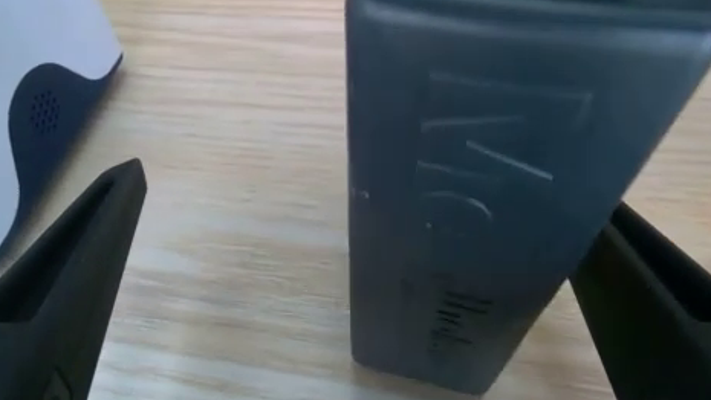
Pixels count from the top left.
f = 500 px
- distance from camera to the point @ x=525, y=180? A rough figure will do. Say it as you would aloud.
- six centimetres
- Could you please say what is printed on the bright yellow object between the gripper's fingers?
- It's actually dark blue-grey, not yellow; its markings are hard to read.
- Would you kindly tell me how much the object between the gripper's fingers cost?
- Sorry, the photo can't tell me its price.
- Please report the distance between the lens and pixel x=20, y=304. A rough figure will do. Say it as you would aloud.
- eight centimetres
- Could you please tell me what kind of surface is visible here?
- A light wood-grain surface.
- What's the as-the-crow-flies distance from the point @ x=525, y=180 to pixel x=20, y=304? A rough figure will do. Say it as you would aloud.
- eight centimetres
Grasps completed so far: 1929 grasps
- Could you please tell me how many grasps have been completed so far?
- So far, 1929 grasps have been completed.
